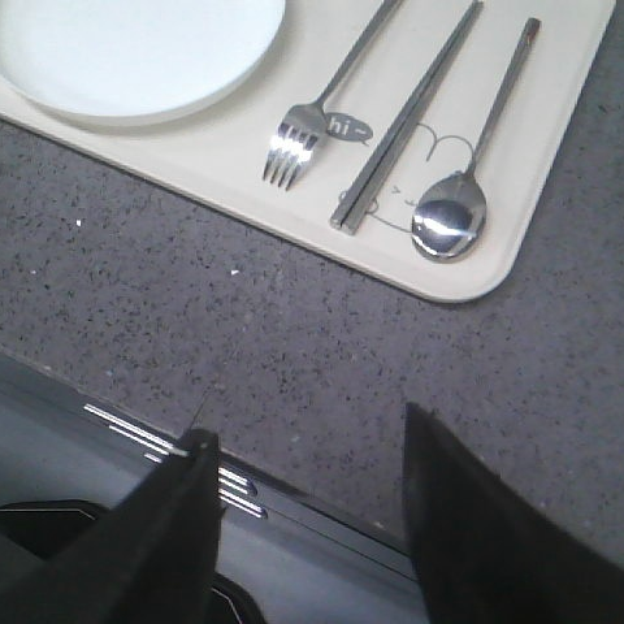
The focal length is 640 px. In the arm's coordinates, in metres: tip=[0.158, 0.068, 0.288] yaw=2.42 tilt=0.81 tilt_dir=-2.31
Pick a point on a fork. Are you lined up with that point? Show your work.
Fork: at (302, 129)
Going straight down, the gripper lands at: (306, 596)
Error right in the image ≈ -0.001 m
Error up in the image ≈ 0.215 m
Image right, in the arm's axes = (cos(yaw), sin(yaw)) = (cos(2.42), sin(2.42)) = (-0.751, 0.661)
Image up, in the arm's axes = (-sin(yaw), cos(yaw)) = (-0.661, -0.751)
Move = error right × image right + error up × image up = -0.001 × (-0.751, 0.661) + 0.215 × (-0.661, -0.751) = (-0.141, -0.162) m
Target = tip + move = (0.158, 0.068) + (-0.141, -0.162) = (0.017, -0.094) m
Distance to move = √((-0.141)² + (-0.162)²) = 0.215 m
Lined up (within 0.02 m)? 0.215 ≥ 0.02, so no
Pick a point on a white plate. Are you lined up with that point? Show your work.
White plate: at (100, 61)
Going straight down, the gripper lands at: (306, 596)
Error right in the image ≈ -0.119 m
Error up in the image ≈ 0.272 m
Image right, in the arm's axes = (cos(yaw), sin(yaw)) = (cos(2.42), sin(2.42)) = (-0.751, 0.661)
Image up, in the arm's axes = (-sin(yaw), cos(yaw)) = (-0.661, -0.751)
Move = error right × image right + error up × image up = -0.119 × (-0.751, 0.661) + 0.272 × (-0.661, -0.751) = (-0.090, -0.283) m
Target = tip + move = (0.158, 0.068) + (-0.090, -0.283) = (0.068, -0.215) m
Distance to move = √((-0.090)² + (-0.283)²) = 0.297 m
Lined up (within 0.02 m)? 0.297 ≥ 0.02, so no
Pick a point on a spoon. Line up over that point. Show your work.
Spoon: at (450, 215)
Going straight down, the gripper lands at: (306, 596)
Error right in the image ≈ 0.075 m
Error up in the image ≈ 0.160 m
Image right, in the arm's axes = (cos(yaw), sin(yaw)) = (cos(2.42), sin(2.42)) = (-0.751, 0.661)
Image up, in the arm's axes = (-sin(yaw), cos(yaw)) = (-0.661, -0.751)
Move = error right × image right + error up × image up = 0.075 × (-0.751, 0.661) + 0.160 × (-0.661, -0.751) = (-0.162, -0.071) m
Target = tip + move = (0.158, 0.068) + (-0.162, -0.071) = (-0.004, -0.003) m
Distance to move = √((-0.162)² + (-0.071)²) = 0.177 m
Lined up already (within 0.02 m)? 0.177 ≥ 0.02, so no
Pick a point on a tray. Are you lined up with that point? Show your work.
Tray: at (207, 156)
Going straight down, the gripper lands at: (306, 596)
Error right in the image ≈ -0.054 m
Error up in the image ≈ 0.207 m
Image right, in the arm's axes = (cos(yaw), sin(yaw)) = (cos(2.42), sin(2.42)) = (-0.751, 0.661)
Image up, in the arm's axes = (-sin(yaw), cos(yaw)) = (-0.661, -0.751)
Move = error right × image right + error up × image up = -0.054 × (-0.751, 0.661) + 0.207 × (-0.661, -0.751) = (-0.096, -0.191) m
Target = tip + move = (0.158, 0.068) + (-0.096, -0.191) = (0.062, -0.123) m
Distance to move = √((-0.096)² + (-0.191)²) = 0.214 m
Lined up (within 0.02 m)? 0.214 ≥ 0.02, so no
